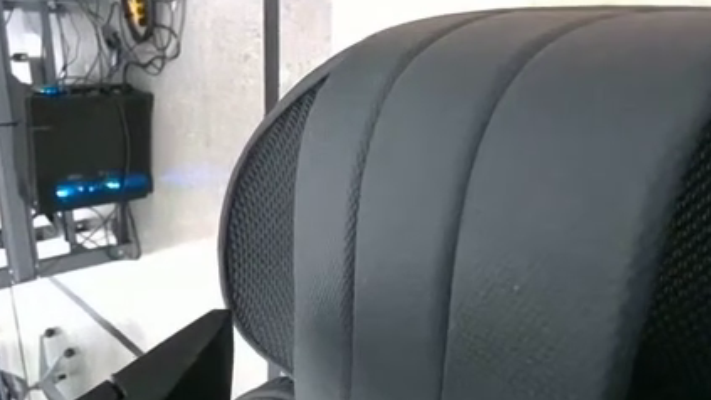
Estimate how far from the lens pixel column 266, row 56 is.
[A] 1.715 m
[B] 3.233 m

[A]

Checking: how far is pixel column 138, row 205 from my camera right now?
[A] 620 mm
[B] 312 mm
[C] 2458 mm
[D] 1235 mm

[C]

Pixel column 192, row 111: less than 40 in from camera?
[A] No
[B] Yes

[A]

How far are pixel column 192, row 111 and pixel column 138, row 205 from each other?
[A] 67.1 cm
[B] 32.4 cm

[A]

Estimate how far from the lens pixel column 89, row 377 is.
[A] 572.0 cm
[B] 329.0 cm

[B]

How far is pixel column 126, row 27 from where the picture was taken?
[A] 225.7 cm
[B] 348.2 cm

[A]

